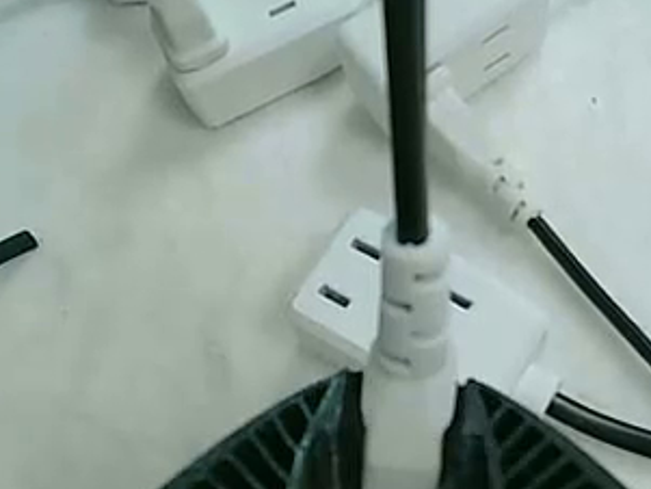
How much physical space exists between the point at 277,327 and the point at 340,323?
3.3cm

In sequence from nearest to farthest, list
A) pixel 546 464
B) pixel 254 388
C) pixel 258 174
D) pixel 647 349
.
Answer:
pixel 546 464 → pixel 647 349 → pixel 254 388 → pixel 258 174

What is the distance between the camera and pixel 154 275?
0.780 feet

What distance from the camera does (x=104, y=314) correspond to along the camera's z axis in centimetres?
23.7

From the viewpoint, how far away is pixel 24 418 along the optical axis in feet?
0.757

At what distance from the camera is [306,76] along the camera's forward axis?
0.804ft

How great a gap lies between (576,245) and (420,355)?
9.7 centimetres

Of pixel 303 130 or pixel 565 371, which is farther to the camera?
pixel 303 130

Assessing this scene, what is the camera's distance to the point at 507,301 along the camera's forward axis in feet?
0.619

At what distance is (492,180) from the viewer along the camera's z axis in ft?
0.696

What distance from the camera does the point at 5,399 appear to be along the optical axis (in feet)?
0.769

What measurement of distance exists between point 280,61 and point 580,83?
0.235ft

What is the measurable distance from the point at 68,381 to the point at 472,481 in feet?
0.439

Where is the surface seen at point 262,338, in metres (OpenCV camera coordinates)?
(-0.014, 0.021, 0.222)

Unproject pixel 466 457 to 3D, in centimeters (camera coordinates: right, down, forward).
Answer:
(1.8, 2.7, 12.3)

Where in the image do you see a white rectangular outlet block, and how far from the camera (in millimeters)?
(357, 291), 195 millimeters

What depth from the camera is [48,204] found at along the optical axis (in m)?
0.256

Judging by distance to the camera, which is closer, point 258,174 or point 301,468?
point 301,468
